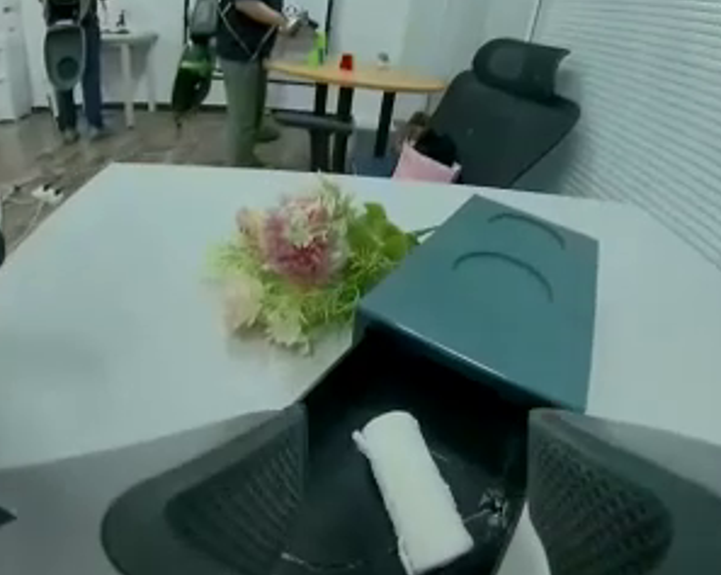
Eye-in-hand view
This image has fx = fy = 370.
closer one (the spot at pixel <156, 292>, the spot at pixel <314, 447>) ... the spot at pixel <314, 447>
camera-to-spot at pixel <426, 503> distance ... 6.8 inches
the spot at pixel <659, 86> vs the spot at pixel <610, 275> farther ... the spot at pixel <659, 86>
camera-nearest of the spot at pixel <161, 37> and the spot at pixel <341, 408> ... the spot at pixel <341, 408>
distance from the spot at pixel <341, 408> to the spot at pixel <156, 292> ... 8.0 inches
